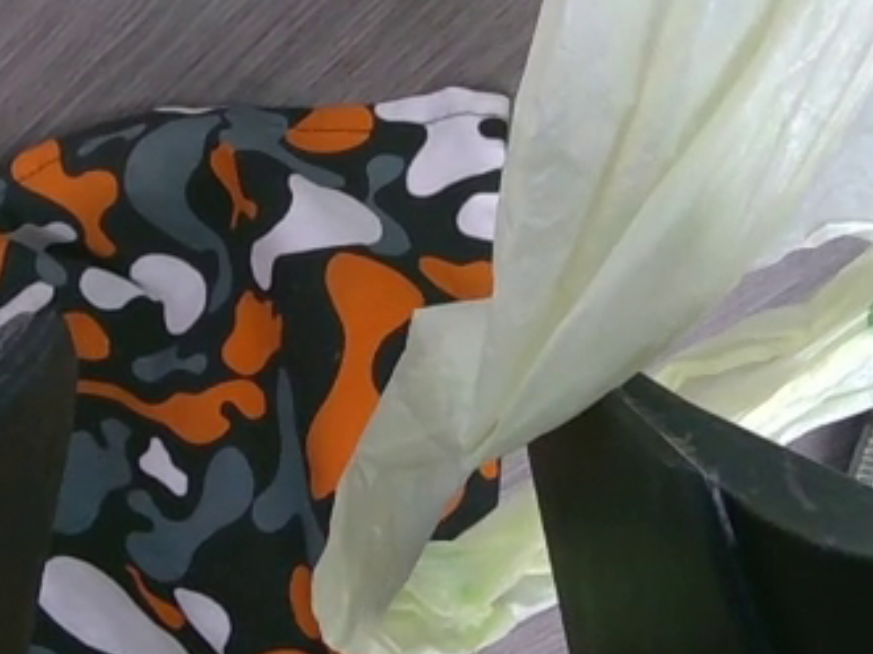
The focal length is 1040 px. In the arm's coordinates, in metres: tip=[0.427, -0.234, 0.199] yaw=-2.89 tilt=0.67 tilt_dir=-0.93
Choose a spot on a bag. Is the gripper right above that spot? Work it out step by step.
Bag: pixel (818, 64)
Spot straight below the gripper: (460, 134)
Error right in the picture ≈ 0.063 m
Error up in the picture ≈ 0.043 m
Picture right, in the arm's axes = (cos(yaw), sin(yaw)) = (cos(-2.89), sin(-2.89)) = (-0.969, -0.249)
Picture up, in the arm's axes = (-sin(yaw), cos(yaw)) = (0.249, -0.969)
Move = error right · picture right + error up · picture up = 0.063 · (-0.969, -0.249) + 0.043 · (0.249, -0.969) = (-0.050, -0.057) m
Target = tip + move = (0.427, -0.234) + (-0.050, -0.057) = (0.377, -0.291) m
Distance to move = √((-0.050)² + (-0.057)²) = 0.076 m
Lined up (within 0.02 m)? 0.076 ≥ 0.02, so no
